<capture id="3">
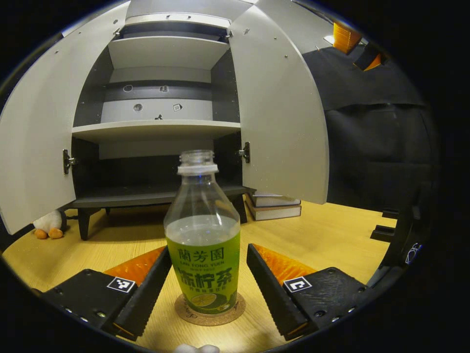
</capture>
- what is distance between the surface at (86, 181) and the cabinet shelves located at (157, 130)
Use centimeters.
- 28.0 centimeters
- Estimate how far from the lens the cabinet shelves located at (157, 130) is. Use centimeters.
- 35.4 centimeters
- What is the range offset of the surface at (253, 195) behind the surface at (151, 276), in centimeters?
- 43.7 centimeters
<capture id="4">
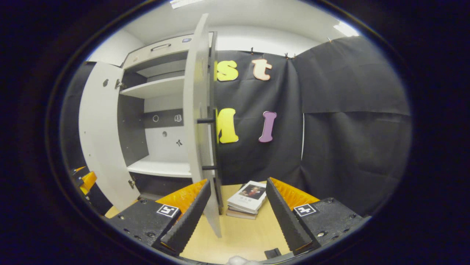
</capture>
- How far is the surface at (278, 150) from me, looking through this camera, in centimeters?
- 101.9 centimeters
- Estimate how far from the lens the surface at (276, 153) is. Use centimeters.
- 102.3 centimeters
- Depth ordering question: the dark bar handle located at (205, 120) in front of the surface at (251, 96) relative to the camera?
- yes
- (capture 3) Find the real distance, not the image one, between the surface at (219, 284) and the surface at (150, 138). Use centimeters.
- 51.8 centimeters
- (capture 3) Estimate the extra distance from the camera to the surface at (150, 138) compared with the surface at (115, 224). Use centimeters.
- 9.4 centimeters
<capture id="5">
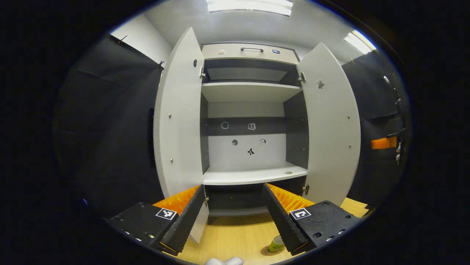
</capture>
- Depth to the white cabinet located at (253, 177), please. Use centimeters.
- 46.1 centimeters
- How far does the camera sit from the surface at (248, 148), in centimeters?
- 67.6 centimeters
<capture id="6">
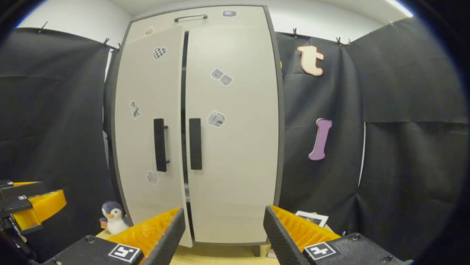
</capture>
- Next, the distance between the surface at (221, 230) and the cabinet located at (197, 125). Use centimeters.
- 35.4 centimeters
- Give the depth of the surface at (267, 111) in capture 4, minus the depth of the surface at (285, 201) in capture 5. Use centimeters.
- 87.4 centimeters
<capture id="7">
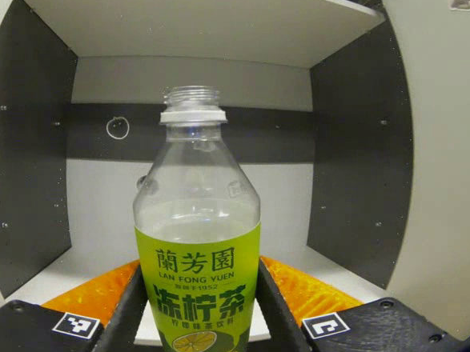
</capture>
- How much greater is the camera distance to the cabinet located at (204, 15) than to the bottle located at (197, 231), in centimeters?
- 18.4 centimeters
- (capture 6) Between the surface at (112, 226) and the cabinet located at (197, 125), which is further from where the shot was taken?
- the surface at (112, 226)
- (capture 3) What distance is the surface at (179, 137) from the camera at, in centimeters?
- 49.7 centimeters
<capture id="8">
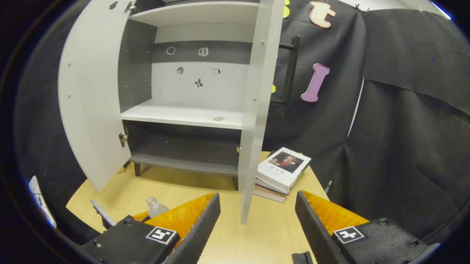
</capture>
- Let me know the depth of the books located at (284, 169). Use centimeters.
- 63.9 centimeters
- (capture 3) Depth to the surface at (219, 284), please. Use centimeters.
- 10.5 centimeters
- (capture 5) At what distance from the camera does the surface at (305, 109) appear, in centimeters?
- 45.4 centimeters
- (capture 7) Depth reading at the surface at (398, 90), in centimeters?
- 26.0 centimeters
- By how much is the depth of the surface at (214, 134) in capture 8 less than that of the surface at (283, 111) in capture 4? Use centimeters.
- 18.1 centimeters
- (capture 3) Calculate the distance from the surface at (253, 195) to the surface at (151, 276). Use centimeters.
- 45.2 centimeters
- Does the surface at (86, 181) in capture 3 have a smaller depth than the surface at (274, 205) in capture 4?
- no
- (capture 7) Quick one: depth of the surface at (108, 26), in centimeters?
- 27.8 centimeters
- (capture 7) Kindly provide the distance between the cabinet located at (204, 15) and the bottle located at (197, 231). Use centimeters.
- 32.6 centimeters
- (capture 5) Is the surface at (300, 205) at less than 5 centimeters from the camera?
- no
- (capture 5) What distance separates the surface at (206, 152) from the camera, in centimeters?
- 60.2 centimeters
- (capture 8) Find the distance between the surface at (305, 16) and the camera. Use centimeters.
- 70.9 centimeters
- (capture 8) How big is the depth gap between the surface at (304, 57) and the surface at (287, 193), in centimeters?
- 26.0 centimeters
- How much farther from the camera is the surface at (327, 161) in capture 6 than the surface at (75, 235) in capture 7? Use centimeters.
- 56.6 centimeters
